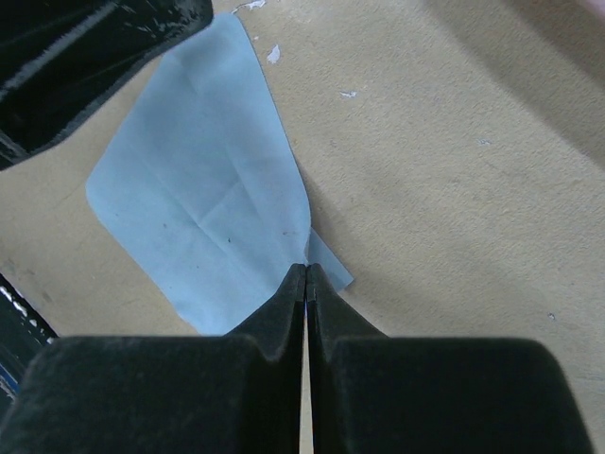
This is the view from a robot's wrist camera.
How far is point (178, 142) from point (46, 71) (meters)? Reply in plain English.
Point (178, 142) and point (46, 71) are 0.077m apart.
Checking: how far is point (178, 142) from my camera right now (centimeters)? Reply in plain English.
Point (178, 142) appears at a camera distance of 18.2cm.
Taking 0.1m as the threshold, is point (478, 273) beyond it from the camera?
Yes.
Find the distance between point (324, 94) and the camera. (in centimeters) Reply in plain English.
The camera is separated from point (324, 94) by 15.3cm.
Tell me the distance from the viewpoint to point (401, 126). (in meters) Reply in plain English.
The distance from the camera to point (401, 126) is 0.145m.
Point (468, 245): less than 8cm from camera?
No.
